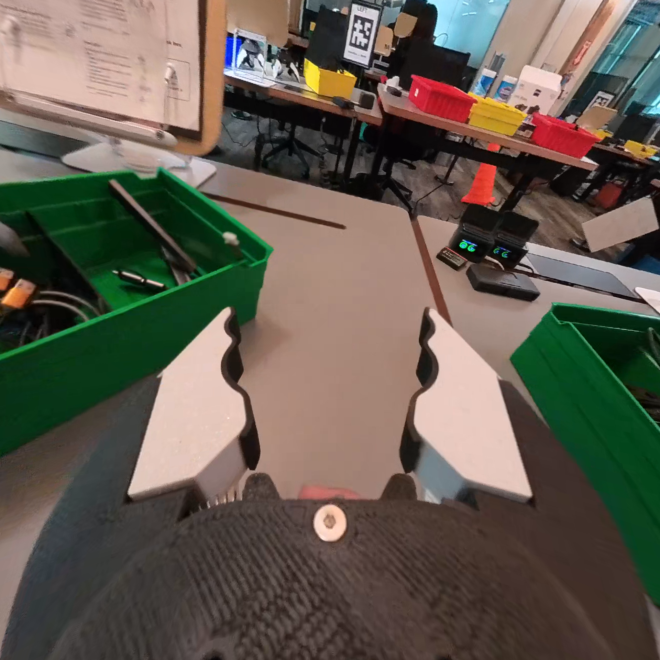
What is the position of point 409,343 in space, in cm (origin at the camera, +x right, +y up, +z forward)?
(11.0, -1.9, 38.2)

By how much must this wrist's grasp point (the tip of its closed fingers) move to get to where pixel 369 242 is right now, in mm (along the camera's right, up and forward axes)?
(77, 158, 391)

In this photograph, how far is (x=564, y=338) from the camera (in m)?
0.33

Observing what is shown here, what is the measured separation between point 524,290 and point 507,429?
21.78 inches

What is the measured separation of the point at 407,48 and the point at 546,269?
2545mm

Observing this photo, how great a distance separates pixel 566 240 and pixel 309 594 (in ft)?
12.57

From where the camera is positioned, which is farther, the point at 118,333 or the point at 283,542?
the point at 118,333

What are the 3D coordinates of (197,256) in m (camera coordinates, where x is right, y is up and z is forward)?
(-0.177, 0.097, 0.369)

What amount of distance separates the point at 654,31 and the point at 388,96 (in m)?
5.80

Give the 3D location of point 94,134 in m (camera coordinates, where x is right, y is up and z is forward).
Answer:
(-0.506, 0.419, 0.594)

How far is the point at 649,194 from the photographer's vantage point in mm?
2392

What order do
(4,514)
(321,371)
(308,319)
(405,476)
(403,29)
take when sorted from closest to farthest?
(405,476) → (4,514) → (321,371) → (308,319) → (403,29)

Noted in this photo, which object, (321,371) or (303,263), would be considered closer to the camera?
(321,371)

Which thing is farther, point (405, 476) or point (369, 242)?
point (369, 242)

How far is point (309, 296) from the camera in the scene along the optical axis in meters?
0.40

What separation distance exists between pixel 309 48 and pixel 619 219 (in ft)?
9.58

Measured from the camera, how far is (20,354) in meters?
0.17

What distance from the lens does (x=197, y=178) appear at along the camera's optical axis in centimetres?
55.5

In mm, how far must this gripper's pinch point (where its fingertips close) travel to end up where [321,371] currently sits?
179

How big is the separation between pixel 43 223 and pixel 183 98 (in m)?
0.27

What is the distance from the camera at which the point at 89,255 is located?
33.1 cm

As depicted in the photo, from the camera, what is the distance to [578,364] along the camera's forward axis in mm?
308

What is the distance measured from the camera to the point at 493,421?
0.07 m

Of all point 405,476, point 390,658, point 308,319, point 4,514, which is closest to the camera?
point 390,658

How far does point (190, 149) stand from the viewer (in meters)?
0.43

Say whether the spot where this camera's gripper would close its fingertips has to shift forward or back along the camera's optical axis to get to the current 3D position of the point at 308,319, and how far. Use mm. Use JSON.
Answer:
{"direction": "forward", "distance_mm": 218}

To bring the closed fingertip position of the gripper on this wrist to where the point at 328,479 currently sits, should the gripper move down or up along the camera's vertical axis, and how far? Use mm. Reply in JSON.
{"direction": "down", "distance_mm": 147}
